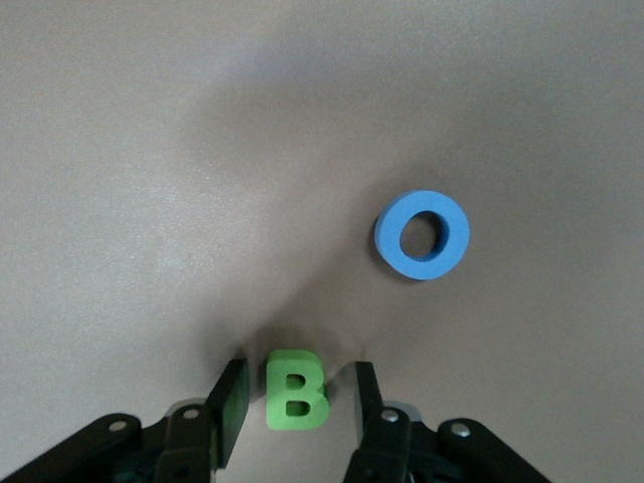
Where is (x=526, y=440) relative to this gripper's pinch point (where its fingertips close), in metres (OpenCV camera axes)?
(0.100, 0.024, 0.007)

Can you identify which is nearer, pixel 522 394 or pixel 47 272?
pixel 47 272

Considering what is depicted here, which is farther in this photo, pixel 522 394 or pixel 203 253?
pixel 522 394

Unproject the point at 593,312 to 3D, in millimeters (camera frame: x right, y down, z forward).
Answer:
(111, 27, 160)

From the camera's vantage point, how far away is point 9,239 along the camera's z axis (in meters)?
0.141

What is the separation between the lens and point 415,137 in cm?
14.1

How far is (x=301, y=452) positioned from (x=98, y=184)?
5.29 inches

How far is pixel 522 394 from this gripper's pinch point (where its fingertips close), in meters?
0.095

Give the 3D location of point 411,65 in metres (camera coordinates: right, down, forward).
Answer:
(0.030, -0.063, 0.135)

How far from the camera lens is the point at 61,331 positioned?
14.9 cm

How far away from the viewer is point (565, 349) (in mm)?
163

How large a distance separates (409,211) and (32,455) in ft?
0.594

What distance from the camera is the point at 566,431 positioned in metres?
0.172

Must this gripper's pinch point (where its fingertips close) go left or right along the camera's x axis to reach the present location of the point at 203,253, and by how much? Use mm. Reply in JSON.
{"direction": "left", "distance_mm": 35}

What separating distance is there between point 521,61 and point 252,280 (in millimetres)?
126

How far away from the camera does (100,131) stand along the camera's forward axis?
0.441ft

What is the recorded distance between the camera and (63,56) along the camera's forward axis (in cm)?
12.9

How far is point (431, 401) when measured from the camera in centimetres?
16.5

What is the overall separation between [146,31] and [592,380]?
0.221 metres

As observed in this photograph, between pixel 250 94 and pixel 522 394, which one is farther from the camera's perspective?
pixel 522 394

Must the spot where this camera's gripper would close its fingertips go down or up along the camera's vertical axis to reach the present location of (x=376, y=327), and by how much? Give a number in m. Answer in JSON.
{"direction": "up", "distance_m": 0.030}

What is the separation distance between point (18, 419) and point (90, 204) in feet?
0.311

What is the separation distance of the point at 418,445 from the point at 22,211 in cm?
15.4

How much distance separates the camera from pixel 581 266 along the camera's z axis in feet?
0.508

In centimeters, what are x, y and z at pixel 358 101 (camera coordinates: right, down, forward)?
(1.2, -5.1, 13.7)
